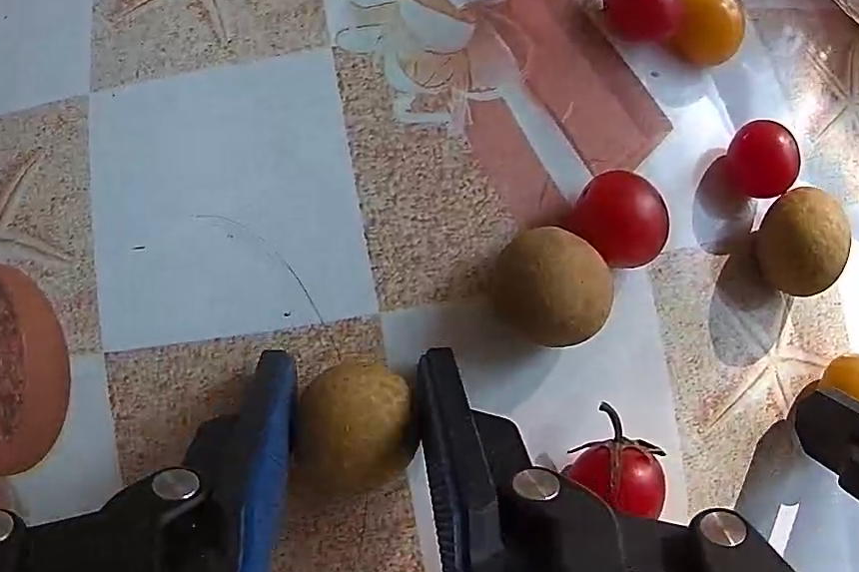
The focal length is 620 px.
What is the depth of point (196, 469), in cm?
8.1
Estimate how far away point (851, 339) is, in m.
0.127
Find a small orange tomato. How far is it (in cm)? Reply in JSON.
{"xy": [709, 33], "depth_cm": 13.7}
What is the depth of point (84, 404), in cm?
12.7
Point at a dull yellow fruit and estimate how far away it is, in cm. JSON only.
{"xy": [354, 411], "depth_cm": 10.6}
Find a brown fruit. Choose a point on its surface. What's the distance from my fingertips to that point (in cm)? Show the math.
Where the fingertips would meet: at (356, 369), depth: about 13.1 cm
Brown fruit: at (553, 282), depth: about 11.3 cm
Ahead = object depth - fingertip depth = 11.3 - 13.1 = -1.8 cm
Right of the fingertips: about 3.8 cm
Down from the fingertips: about -2.1 cm
Straight-line distance = sqrt(ahead^2 + right^2 + down^2) = sqrt((-1.8)^2 + 3.8^2 + (-2.1)^2) = 4.7 cm
